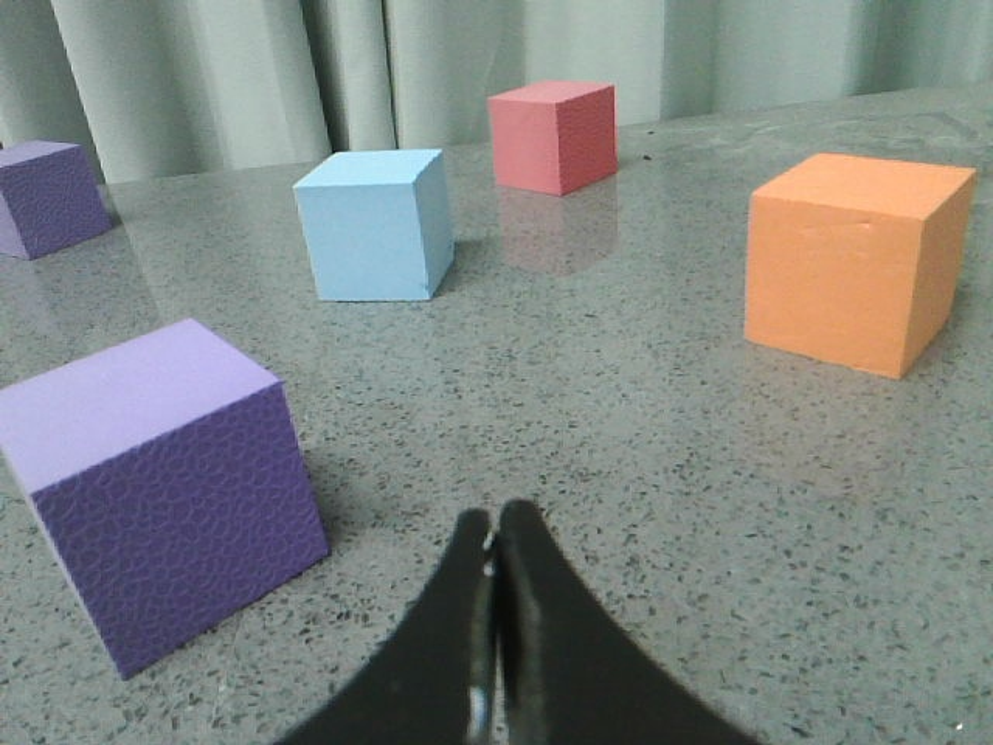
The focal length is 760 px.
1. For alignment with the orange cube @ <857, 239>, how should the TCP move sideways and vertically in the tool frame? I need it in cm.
12.1 cm to the right and 1.5 cm up
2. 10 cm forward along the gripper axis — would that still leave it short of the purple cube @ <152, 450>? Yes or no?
No
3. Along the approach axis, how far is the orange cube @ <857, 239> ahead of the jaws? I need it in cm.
16.4 cm
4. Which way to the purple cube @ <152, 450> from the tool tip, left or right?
Left
